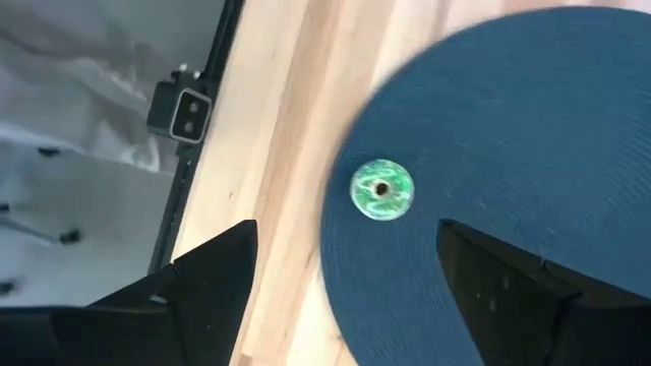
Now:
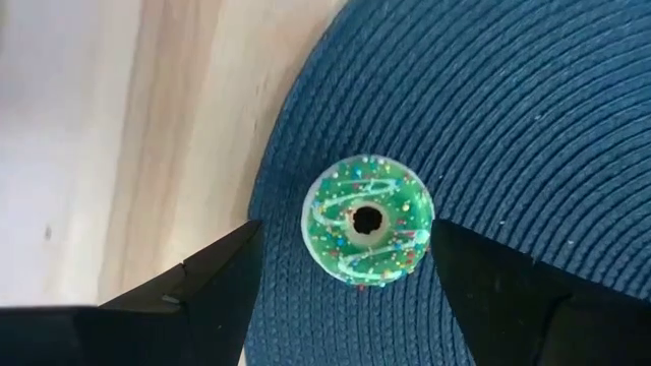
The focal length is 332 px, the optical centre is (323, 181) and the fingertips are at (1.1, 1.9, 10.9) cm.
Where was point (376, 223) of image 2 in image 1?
[386, 189]
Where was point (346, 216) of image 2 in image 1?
[372, 186]
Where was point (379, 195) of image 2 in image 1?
[387, 177]
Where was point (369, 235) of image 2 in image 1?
[383, 195]
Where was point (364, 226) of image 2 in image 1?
[381, 192]
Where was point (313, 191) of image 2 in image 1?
[357, 174]
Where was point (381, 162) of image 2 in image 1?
[388, 162]
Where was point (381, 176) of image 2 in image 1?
[387, 168]
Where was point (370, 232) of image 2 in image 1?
[383, 194]
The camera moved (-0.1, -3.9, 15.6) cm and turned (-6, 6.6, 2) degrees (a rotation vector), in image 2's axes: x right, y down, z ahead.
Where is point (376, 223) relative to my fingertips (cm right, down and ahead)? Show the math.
Match in image 1: (386, 189)
Lens distortion: small
Without the rotation = (386, 189) rotated by (6, -6.6, -2) degrees = (347, 153)
Parallax in y = 153 − 223 = -70 px
Pixels from centre = 153 − 181 = -28 px
Depth = (focal length × move down − pixels from centre × move ahead) / parallax = (332 × (-3.9) − (-28) × 15.6) / (-70) = (-1294.8 − (-436.8)) / (-70) = -858 / (-70) = 12.3 cm
Right of the camera = (x − centre x) × depth / focal length = (376 − 323) × 12.3 / 332 = 2.0 cm
Down from the camera = (y − centre y) × depth / focal length = (223 − 181) × 12.3 / 332 = 1.6 cm
Offset = (right, down, depth) − fingertips = (2.0, 1.6, 12.3) − (1.1, 1.9, 10.9) = (0.9, -0.3, 1.4) cm
Is that point where the fingertips would close? maybe
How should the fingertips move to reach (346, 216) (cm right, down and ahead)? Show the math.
Match in image 1: (372, 186)
Lens distortion: small
Without the rotation = (372, 186) rotated by (6, -6.6, -2) degrees = (333, 150)
Parallax in y = 150 − 216 = -66 px
Pixels from centre = 150 − 181 = -31 px
Depth = (focal length × move down − pixels from centre × move ahead) / parallax = (332 × (-3.9) − (-31) × 15.6) / (-66) = (-1294.8 − (-483.6)) / (-66) = -811.2 / (-66) = 12.3 cm
Right of the camera = (x − centre x) × depth / focal length = (346 − 323) × 12.3 / 332 = 0.9 cm
Down from the camera = (y − centre y) × depth / focal length = (216 − 181) × 12.3 / 332 = 1.3 cm
Offset = (right, down, depth) − fingertips = (0.9, 1.3, 12.3) − (1.1, 1.9, 10.9) = (-0.2, -0.6, 1.4) cm
Is that point where the fingertips would close? maybe
